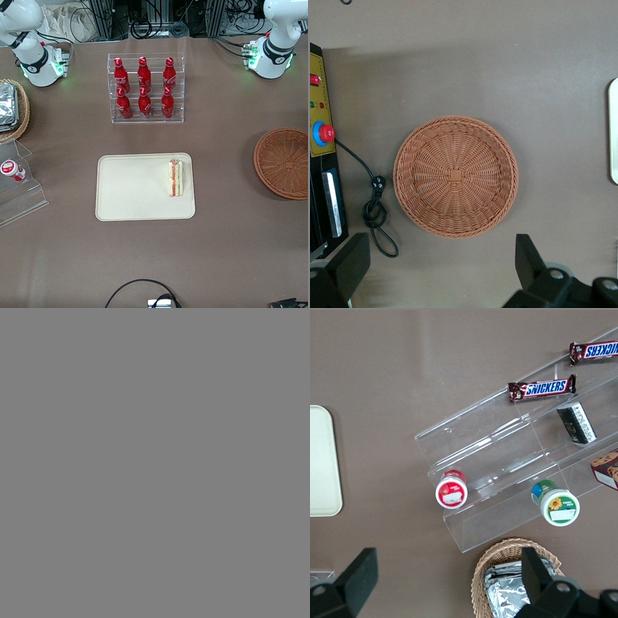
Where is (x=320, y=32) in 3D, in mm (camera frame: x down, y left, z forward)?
(-294, 349, 601)

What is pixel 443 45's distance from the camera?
23.41 inches

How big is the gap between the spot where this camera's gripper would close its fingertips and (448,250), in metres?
0.543

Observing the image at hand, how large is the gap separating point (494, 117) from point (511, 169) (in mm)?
135

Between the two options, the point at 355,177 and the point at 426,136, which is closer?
the point at 426,136

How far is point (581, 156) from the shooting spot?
0.617 meters

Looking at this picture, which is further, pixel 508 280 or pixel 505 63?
pixel 508 280

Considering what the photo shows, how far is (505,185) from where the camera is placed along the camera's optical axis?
59.8 centimetres

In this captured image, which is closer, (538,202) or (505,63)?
(505,63)

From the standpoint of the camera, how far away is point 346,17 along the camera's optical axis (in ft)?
1.950

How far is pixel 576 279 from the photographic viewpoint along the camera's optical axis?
0.108m

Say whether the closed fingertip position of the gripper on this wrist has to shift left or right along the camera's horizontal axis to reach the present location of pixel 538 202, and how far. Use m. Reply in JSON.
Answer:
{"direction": "right", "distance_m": 0.204}

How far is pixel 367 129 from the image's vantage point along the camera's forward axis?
2.062 feet

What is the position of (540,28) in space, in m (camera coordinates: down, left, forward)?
(-0.292, -0.177, 0.581)

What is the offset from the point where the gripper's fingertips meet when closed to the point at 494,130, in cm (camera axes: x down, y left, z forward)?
(-10.8, -8.0, 39.3)

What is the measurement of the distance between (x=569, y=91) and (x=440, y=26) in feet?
1.128

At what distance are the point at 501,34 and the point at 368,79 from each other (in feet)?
1.104

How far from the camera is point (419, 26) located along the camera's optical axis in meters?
0.591

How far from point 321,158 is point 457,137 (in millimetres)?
312

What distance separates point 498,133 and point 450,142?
12.1 centimetres

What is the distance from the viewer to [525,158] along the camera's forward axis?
622 mm

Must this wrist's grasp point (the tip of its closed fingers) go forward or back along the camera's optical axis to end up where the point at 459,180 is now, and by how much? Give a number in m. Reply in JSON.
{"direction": "forward", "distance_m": 0.457}

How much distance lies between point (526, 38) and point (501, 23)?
0.071 m

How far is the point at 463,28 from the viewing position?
58.7cm

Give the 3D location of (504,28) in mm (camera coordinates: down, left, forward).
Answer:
(-295, -94, 584)
